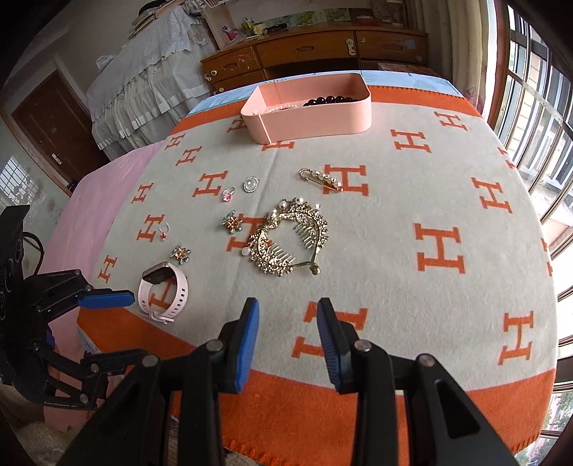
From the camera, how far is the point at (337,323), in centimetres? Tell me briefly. Somewhere near 9.3 centimetres.
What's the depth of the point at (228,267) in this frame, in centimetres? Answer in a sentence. Its depth is about 19.9 centimetres.
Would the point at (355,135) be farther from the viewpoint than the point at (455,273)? yes
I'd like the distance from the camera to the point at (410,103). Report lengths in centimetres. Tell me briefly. Maybe 25.6 centimetres.
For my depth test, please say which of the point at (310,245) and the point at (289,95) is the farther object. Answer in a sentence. The point at (289,95) is further.
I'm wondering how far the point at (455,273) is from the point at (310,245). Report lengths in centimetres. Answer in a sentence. The distance is about 12.8 centimetres.
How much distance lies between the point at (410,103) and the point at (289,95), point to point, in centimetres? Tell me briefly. Best guess: 20.7 centimetres.
